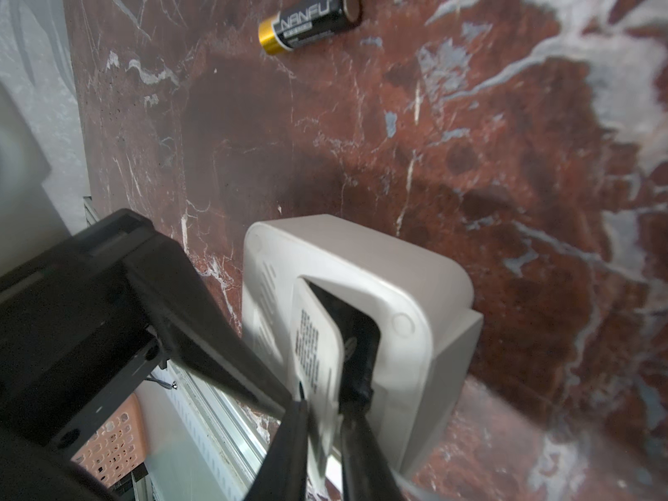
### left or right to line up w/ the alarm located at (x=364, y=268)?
Right

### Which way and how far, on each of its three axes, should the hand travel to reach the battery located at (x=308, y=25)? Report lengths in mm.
Left by 7 mm; up by 113 mm; forward by 74 mm

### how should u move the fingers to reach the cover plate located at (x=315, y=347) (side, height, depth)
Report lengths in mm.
Left by 3 mm; up by 24 mm; forward by 3 mm

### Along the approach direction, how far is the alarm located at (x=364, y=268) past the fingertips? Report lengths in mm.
~10 mm

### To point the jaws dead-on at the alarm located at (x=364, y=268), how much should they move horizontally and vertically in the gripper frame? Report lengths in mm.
Right by 12 mm; up by 46 mm

